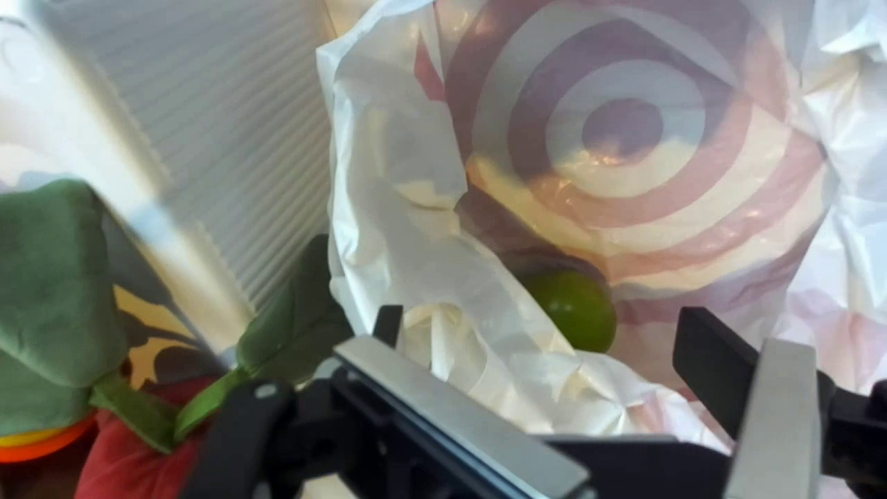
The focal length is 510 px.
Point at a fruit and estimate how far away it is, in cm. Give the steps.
Position in the image: (571, 296)
Endpoints: (552, 272), (611, 345)
Span in the image = √((611 − 552)² + (345 − 272)²) = 94 px
Physical span ≈ 6.2 cm
Distance from the camera = focal length × physical span / span in the image = 510 × 6.2 / 94 = 33.6 cm
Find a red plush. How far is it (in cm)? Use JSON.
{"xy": [130, 472], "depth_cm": 20.1}
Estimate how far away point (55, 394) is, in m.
0.207
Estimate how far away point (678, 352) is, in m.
0.160
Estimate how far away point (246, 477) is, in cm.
7.8
